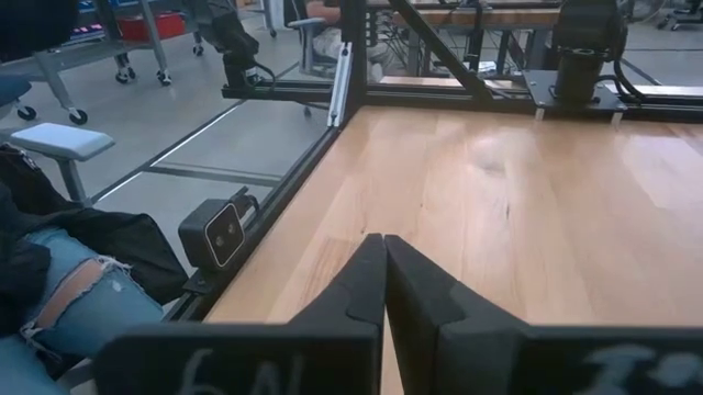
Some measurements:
(1) how far away is pixel (278, 234) from the camera in this shot
Solution: 358 mm
(2) Is the camera more than 130 mm away from pixel (578, 313)?
Solution: yes
(3) Report the depth value at pixel (520, 245).
Solution: 326 mm
